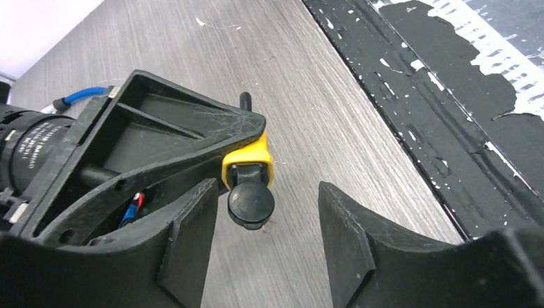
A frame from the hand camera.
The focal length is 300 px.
<question>Out of the point at (x=361, y=299) and the point at (x=433, y=37), which one is the farther away?</question>
<answer>the point at (x=433, y=37)</answer>
<question>Say the depth of the point at (x=141, y=130). No need to be exact.</question>
<answer>167 millimeters</answer>
<question>What is the distance between the camera and the point at (x=207, y=290)? No need to be exact.</question>
<answer>346 millimeters</answer>
<question>Let me check the distance from the point at (x=234, y=28) to the point at (x=131, y=96). No need to be exact.</question>
<answer>330 millimeters</answer>
<question>Am I right that the point at (x=131, y=96) is closer to the camera than the point at (x=234, y=28), or not?</question>
<answer>yep</answer>
<question>Is the point at (x=223, y=234) less than 200 millimeters away from where the picture was taken?</question>
<answer>nope</answer>
<question>how far the point at (x=207, y=290) from the point at (x=141, y=130)
No need to be exact.</question>
<answer>248 millimeters</answer>
